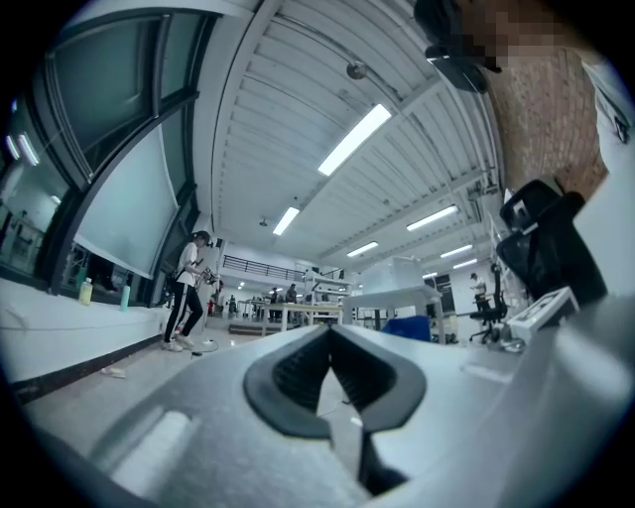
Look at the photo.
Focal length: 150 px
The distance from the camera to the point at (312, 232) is 4.10 metres.
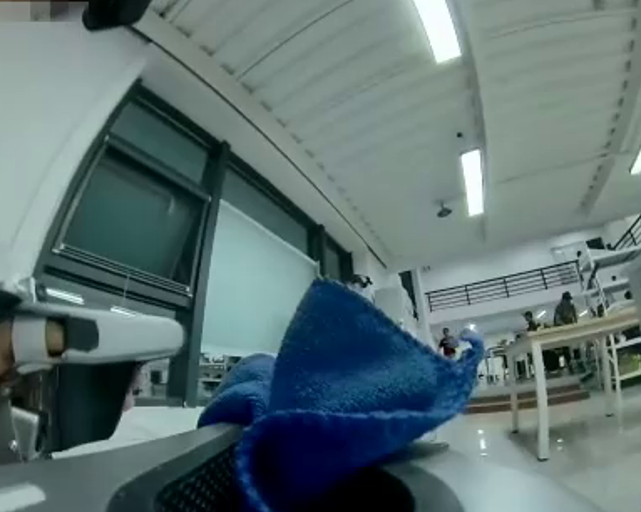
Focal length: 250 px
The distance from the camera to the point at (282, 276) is 2.44 metres.
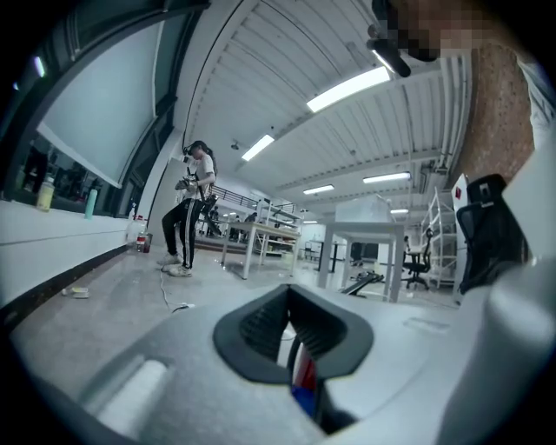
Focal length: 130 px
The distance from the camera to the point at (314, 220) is 4.91 metres.
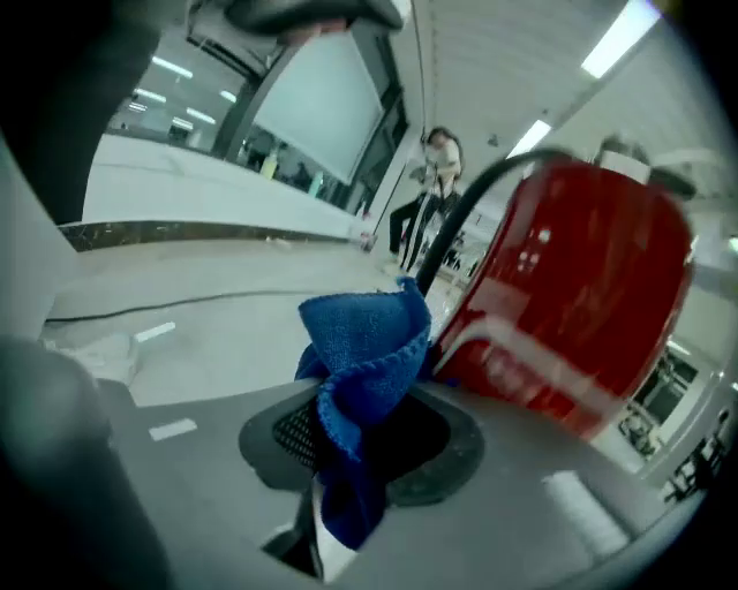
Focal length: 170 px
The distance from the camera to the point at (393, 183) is 2.71 metres.
